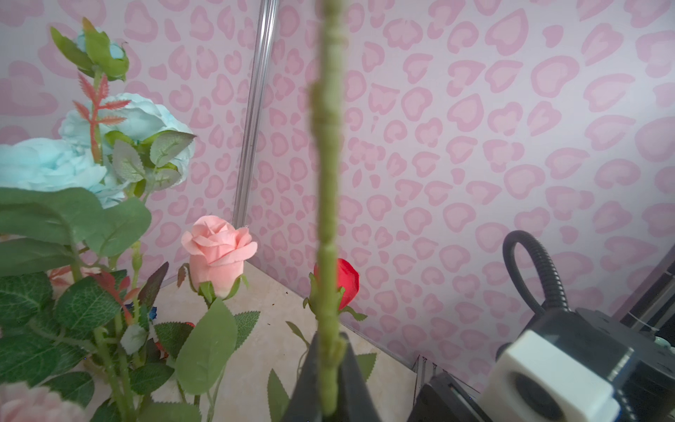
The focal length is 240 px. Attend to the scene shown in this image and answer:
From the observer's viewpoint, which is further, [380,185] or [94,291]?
[380,185]

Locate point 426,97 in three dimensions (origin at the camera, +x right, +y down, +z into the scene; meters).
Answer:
(0.236, -0.255, 0.566)

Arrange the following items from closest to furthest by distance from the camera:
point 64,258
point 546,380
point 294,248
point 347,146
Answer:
point 546,380, point 64,258, point 347,146, point 294,248

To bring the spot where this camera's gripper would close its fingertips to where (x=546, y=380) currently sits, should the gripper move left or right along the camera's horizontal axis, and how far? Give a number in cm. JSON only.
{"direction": "right", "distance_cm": 9.4}

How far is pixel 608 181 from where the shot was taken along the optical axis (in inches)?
18.18

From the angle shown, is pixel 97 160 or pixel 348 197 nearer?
pixel 97 160

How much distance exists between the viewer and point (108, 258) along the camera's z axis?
152 millimetres

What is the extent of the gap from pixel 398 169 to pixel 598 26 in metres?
0.420

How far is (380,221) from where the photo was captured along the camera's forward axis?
683mm

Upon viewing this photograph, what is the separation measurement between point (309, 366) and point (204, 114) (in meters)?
0.698

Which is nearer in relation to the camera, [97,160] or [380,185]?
[97,160]

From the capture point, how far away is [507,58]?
0.491 metres

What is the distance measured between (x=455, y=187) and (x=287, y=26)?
613mm

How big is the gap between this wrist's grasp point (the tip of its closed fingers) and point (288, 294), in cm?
72.3

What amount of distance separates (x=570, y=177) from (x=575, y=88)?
16.1 cm

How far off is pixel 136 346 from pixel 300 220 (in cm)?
62.9

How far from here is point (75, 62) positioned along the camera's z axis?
151 mm

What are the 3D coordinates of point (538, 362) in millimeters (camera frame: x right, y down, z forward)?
(94, 63, 105)

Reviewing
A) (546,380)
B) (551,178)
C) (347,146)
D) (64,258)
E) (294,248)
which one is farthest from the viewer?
(294,248)

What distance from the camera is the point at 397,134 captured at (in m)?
0.612

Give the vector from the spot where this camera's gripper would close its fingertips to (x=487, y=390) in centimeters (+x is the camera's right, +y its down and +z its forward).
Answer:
(9.2, 4.5, 4.1)

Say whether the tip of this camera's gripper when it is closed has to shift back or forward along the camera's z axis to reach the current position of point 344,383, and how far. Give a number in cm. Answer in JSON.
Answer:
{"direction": "back", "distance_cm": 2.7}

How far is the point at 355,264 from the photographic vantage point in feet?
2.448

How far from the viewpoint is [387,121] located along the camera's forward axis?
0.615 metres

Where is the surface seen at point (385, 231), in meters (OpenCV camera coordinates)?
(0.163, 0.057, 0.683)

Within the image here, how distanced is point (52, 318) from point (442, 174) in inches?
25.67

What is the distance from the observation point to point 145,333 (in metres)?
0.175
